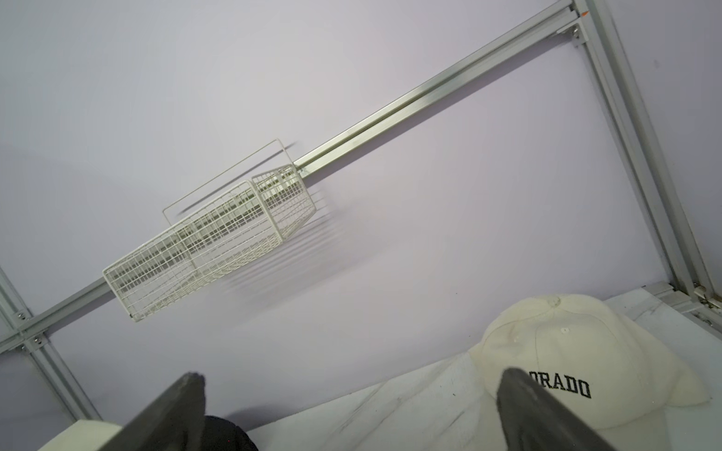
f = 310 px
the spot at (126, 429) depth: 70 mm
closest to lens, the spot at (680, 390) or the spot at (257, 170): the spot at (680, 390)
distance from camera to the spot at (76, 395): 725 mm
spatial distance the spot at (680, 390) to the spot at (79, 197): 935 mm
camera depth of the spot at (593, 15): 393 mm
